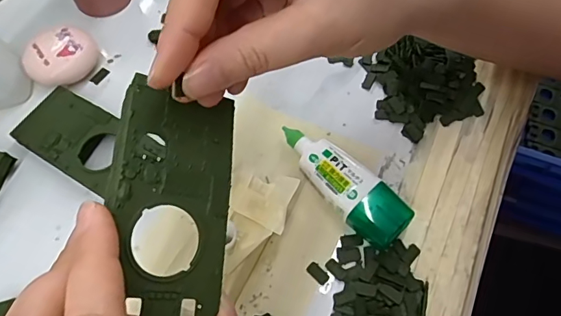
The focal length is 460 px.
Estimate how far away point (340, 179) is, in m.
0.28
